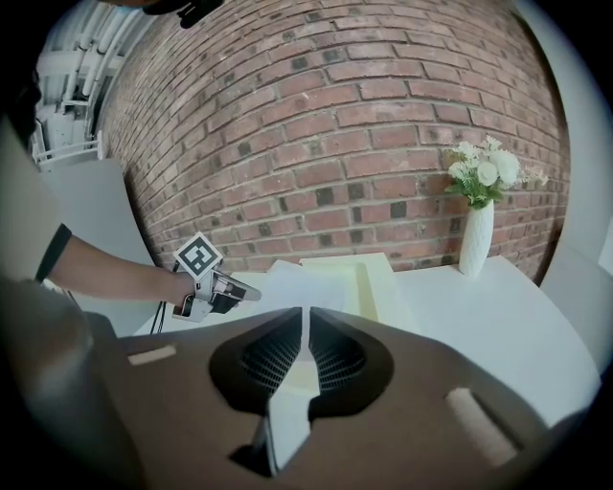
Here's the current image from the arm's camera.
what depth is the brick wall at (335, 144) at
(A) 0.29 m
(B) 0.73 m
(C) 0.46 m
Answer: (A) 0.29 m
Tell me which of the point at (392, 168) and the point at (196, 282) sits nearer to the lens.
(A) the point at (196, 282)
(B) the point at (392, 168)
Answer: (A) the point at (196, 282)
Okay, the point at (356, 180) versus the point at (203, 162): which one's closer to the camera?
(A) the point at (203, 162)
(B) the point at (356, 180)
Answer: (B) the point at (356, 180)
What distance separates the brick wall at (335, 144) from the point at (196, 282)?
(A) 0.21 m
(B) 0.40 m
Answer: (B) 0.40 m
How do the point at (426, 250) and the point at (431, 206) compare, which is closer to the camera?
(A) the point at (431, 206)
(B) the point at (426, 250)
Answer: (A) the point at (431, 206)
